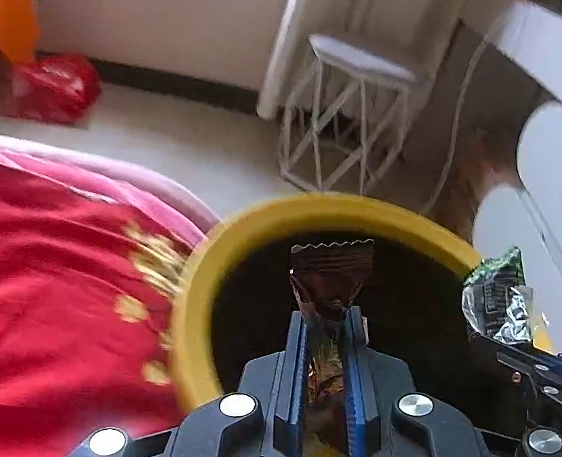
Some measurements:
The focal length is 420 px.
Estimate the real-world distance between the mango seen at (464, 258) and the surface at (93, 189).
This image doesn't seem to have a mango in it.

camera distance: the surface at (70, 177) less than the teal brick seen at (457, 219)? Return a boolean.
This photo doesn't show any teal brick.

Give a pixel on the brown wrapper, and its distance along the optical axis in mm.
(333, 271), 105 mm

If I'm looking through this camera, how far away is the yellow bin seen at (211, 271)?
250 mm

